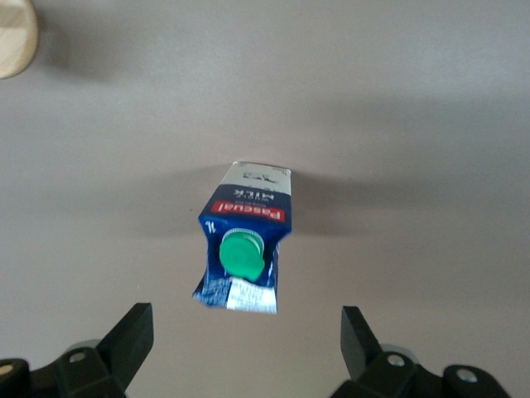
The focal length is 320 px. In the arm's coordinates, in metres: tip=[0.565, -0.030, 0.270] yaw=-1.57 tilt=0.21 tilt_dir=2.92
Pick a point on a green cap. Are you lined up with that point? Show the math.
Green cap: pixel (242, 245)
Where the gripper would land: (257, 260)
Gap right in the image ≈ -0.010 m
Gap up in the image ≈ 0.012 m
Image right, in the arm's axes = (cos(yaw), sin(yaw)) = (cos(-1.57), sin(-1.57)) = (0.001, -1.000)
Image up, in the arm's axes = (-sin(yaw), cos(yaw)) = (1.000, 0.001)
Move = gap right × image right + gap up × image up = -0.010 × (0.001, -1.000) + 0.012 × (1.000, 0.001) = (0.012, 0.010) m
New position = tip + move = (0.565, -0.030) + (0.012, 0.010) = (0.577, -0.020) m
Length of the move = √(0.012² + 0.010²) = 0.016 m
Lined up (within 0.02 m)? 0.016 < 0.02, so yes
